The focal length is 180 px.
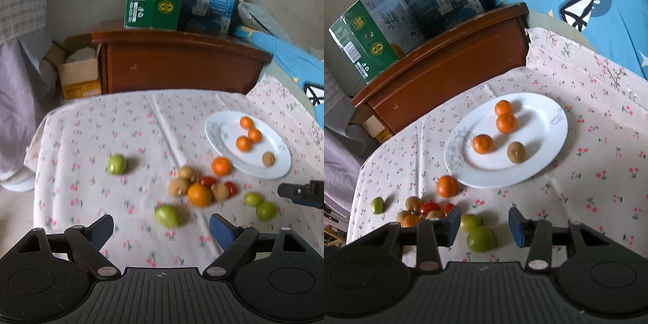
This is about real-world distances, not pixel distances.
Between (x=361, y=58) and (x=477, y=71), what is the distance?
0.944 ft

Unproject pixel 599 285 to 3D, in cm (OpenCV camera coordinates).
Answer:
(3.6, 3.8, 4.0)

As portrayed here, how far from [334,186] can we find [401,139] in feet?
1.33

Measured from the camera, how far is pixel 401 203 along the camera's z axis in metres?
0.30

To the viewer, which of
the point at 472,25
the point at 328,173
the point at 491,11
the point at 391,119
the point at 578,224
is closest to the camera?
the point at 578,224

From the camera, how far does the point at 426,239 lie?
0.240 feet

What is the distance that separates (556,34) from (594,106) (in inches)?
5.97

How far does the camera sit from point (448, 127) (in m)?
0.38

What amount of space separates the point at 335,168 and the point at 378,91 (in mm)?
382

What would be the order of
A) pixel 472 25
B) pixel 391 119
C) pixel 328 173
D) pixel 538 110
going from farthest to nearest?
pixel 328 173
pixel 391 119
pixel 472 25
pixel 538 110

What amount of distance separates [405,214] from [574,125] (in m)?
0.29

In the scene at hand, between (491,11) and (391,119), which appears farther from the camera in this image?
(391,119)

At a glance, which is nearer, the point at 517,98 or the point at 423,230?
the point at 423,230

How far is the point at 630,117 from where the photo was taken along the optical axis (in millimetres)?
194

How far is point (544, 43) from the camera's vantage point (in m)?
0.32

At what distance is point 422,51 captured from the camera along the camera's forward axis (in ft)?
1.11

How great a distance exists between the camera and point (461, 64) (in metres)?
0.39

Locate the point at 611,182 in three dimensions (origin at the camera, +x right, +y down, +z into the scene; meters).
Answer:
(0.143, 0.022, 0.177)

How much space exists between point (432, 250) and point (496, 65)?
0.45 meters

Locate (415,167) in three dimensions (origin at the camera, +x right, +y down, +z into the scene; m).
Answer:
(-0.138, 0.011, 0.344)

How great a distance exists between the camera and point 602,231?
15.0cm

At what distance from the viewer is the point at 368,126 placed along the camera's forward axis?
1.848 feet

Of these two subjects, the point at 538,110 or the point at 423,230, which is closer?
the point at 423,230
